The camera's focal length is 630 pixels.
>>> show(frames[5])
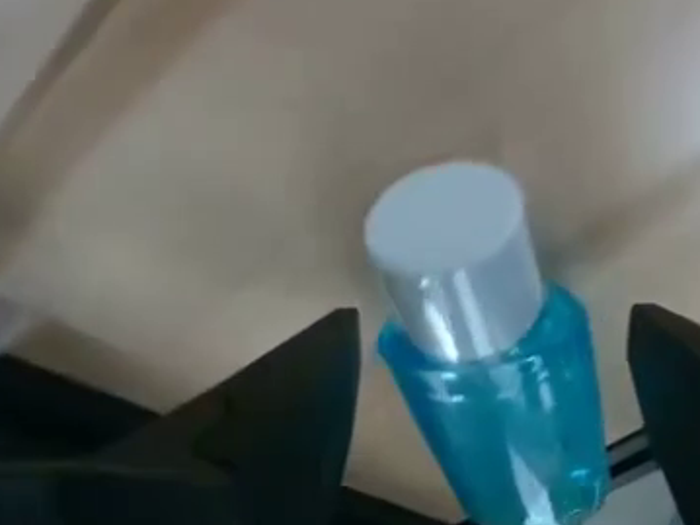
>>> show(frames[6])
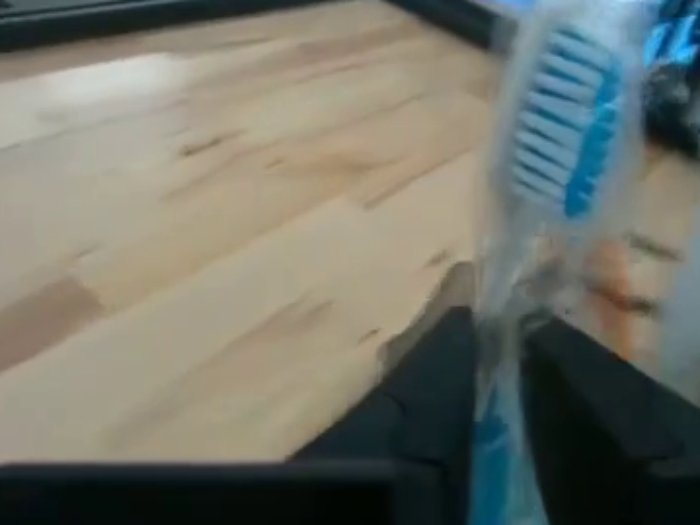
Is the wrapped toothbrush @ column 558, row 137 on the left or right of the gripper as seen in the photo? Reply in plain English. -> From what I can see, right.
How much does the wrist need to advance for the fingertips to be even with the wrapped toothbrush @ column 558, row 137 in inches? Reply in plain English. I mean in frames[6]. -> 0.5 in more.
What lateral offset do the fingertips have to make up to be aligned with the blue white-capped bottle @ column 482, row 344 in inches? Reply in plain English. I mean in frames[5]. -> Estimate: 0.2 in to the left.
